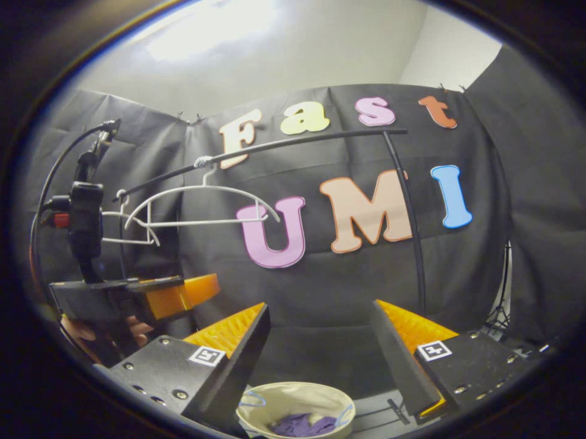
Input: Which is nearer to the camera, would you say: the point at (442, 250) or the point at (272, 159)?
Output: the point at (442, 250)
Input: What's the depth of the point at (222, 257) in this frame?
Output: 79.1 cm or so.
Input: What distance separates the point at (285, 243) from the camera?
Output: Close to 74.6 cm.
